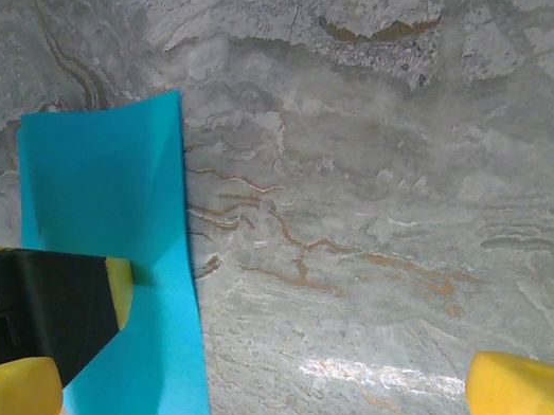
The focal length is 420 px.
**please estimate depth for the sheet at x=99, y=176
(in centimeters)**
23.0 centimeters

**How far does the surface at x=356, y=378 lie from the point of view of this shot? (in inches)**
5.9 inches

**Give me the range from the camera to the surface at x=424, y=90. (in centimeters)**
12.7 centimeters

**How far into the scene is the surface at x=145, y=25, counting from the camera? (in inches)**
7.7 inches

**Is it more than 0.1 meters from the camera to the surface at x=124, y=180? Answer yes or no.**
Yes

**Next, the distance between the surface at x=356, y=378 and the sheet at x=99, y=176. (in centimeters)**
17.2 centimeters

